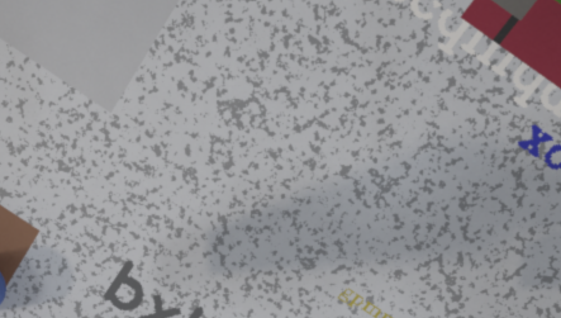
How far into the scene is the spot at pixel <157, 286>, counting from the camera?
About 0.189 meters.
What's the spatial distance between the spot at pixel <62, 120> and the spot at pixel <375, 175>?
It comes to 0.109 meters.
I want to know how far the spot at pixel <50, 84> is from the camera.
Its depth is about 0.175 meters.
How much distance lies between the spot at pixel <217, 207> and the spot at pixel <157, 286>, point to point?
Best guess: 0.039 meters.
